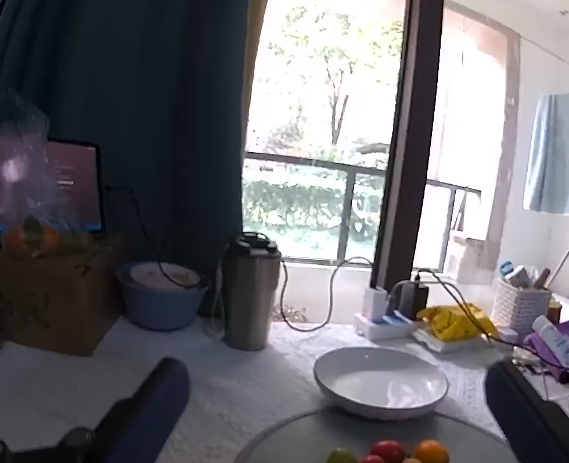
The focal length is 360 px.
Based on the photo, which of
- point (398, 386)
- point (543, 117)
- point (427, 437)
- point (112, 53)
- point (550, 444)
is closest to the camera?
point (550, 444)

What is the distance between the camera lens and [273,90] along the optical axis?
194.0 centimetres

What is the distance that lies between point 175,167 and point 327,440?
487mm

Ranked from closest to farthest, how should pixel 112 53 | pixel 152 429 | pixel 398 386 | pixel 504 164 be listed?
1. pixel 152 429
2. pixel 398 386
3. pixel 112 53
4. pixel 504 164

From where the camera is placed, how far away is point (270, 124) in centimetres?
199.7

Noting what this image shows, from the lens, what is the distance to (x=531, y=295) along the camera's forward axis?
0.556 m

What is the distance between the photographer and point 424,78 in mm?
669

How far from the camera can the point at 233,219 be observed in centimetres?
57.0

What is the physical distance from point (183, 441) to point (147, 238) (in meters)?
0.438

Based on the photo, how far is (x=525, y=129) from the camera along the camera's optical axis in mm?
1939

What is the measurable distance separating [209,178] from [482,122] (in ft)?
7.195

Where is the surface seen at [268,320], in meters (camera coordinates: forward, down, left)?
(0.535, 0.137, 0.026)

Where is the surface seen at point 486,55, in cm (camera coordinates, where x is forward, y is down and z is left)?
(192.3, -124.6, -131.4)

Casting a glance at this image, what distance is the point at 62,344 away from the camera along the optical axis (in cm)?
40.3

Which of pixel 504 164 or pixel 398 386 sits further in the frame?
pixel 504 164

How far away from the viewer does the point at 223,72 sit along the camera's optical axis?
0.504 meters

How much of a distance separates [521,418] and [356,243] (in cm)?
221.2

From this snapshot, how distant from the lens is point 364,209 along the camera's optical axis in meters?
2.206

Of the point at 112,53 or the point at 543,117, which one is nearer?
the point at 112,53

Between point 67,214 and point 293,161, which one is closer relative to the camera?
point 67,214

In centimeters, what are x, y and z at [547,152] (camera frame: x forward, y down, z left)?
(149.7, -46.7, -138.7)

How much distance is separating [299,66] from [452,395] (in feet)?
6.230

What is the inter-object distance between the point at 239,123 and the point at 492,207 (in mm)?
2195
